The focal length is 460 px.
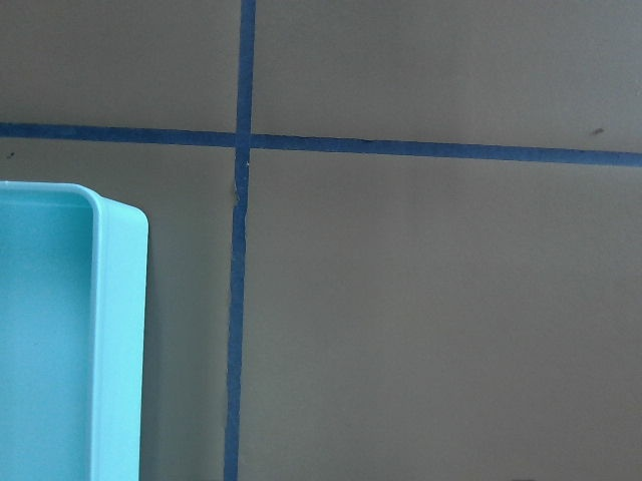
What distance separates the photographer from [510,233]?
34.1 cm

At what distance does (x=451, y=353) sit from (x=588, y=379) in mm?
106

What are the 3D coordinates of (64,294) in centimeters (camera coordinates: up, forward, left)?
(-3.9, 32.5, 18.1)

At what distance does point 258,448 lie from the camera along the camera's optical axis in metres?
0.34

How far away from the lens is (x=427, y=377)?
13.48 inches

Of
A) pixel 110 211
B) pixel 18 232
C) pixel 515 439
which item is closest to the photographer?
pixel 110 211

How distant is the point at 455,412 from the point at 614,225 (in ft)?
0.60

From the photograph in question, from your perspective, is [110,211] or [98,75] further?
[98,75]

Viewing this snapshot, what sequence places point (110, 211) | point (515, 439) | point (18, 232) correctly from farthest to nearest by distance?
point (515, 439) > point (18, 232) > point (110, 211)

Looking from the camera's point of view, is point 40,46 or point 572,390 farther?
point 572,390

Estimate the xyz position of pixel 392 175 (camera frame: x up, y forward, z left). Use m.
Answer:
(0.046, 0.336, -0.051)

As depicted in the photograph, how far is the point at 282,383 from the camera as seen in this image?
13.30 inches

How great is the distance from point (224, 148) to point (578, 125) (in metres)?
0.26

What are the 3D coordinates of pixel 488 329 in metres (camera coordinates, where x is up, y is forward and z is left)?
(-0.067, 0.343, -0.122)

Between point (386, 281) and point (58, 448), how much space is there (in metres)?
0.26

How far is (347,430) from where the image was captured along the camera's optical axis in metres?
0.34

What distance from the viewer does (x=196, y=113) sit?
329 mm

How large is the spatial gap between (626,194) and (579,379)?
0.467 feet

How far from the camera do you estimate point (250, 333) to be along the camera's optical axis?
336mm

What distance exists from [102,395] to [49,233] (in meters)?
0.14

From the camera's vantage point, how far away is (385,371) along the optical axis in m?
0.34

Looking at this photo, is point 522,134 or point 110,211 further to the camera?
point 522,134

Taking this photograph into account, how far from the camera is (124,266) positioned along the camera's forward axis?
27.3 centimetres
